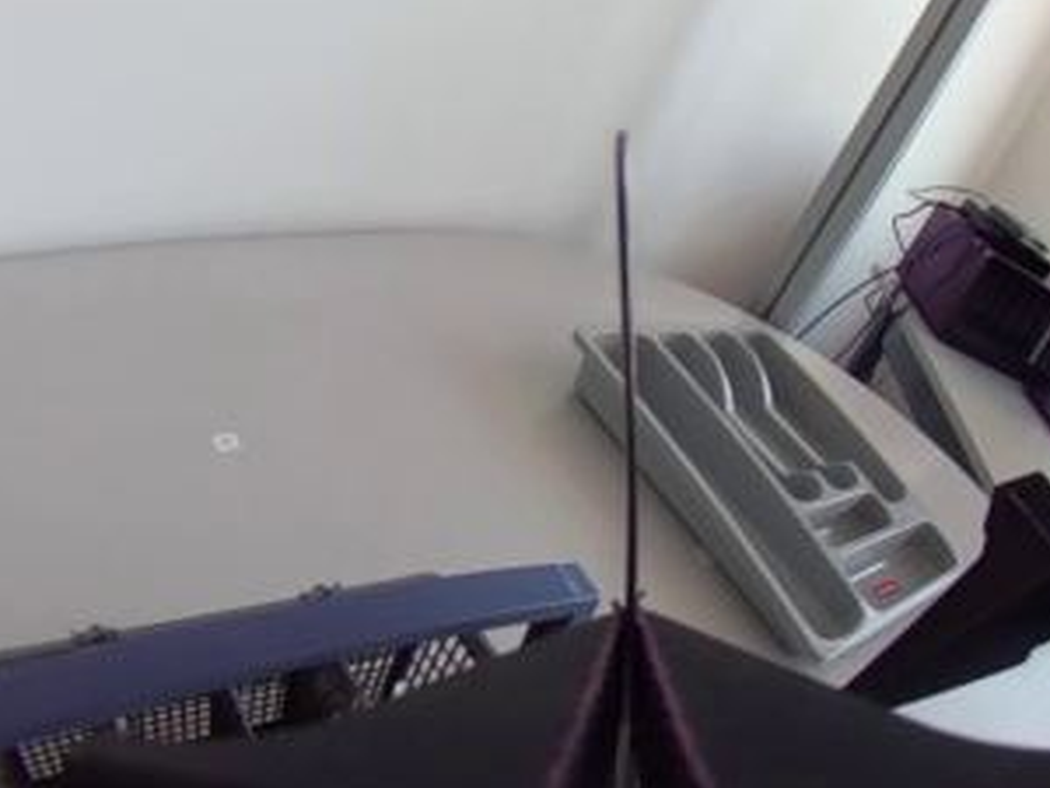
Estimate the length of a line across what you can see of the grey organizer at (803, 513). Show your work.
True size ≈ 33.9 cm
Opposite edges: (652, 333), (888, 615)
Size in pixels = √((888 − 652)² + (615 − 333)²) = 368 px
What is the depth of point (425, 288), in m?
0.765
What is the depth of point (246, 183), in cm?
67.9
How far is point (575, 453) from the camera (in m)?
0.668
